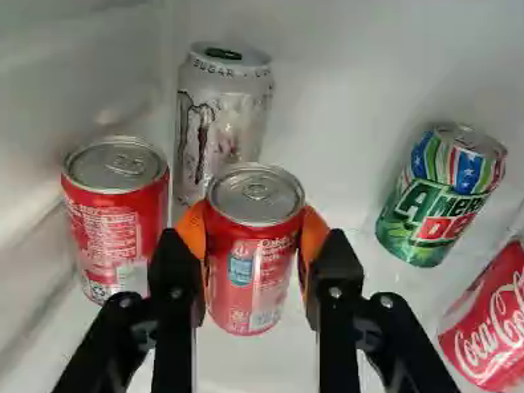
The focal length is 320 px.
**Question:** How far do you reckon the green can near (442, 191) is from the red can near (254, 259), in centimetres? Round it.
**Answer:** Approx. 19 cm.

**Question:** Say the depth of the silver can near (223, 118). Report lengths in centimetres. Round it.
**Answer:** Approx. 20 cm.

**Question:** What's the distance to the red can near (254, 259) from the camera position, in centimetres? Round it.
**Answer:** Approx. 13 cm.

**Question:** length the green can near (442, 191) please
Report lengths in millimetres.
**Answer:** Approx. 125 mm.

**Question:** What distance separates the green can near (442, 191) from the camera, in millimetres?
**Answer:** Approx. 243 mm.

